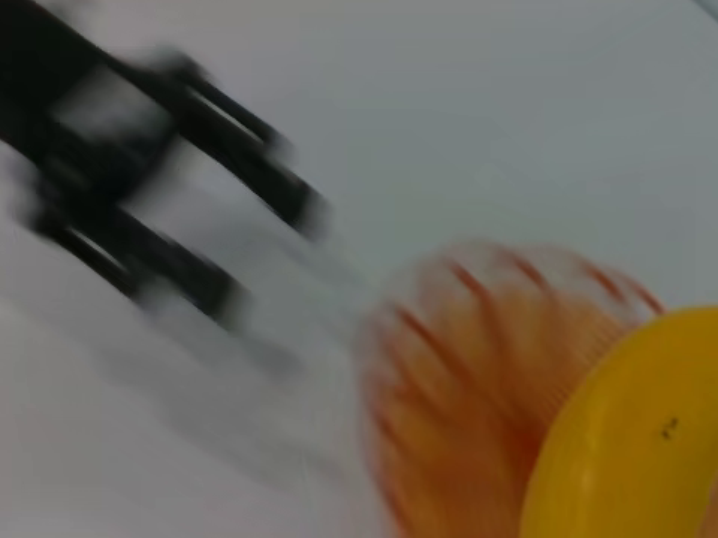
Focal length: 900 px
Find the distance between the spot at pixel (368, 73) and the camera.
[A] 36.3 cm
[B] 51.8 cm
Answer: B
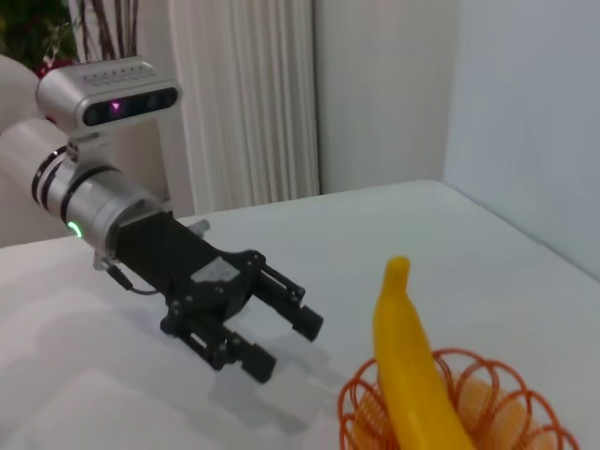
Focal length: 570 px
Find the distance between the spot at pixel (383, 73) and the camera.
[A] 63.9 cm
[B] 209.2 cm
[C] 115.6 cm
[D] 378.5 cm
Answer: C
